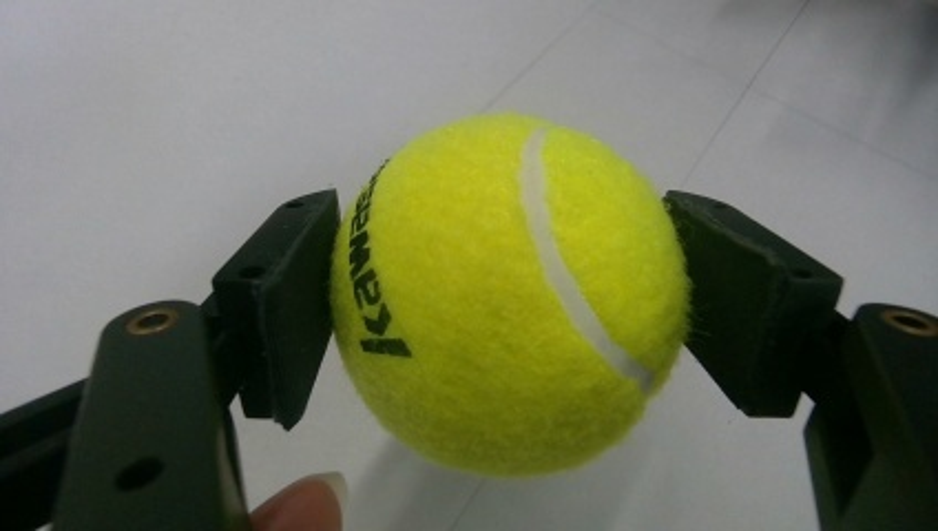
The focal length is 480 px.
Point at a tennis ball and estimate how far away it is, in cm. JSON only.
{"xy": [509, 279], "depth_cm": 7.2}
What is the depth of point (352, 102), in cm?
21.9
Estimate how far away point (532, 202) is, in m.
0.075
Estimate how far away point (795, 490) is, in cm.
15.4
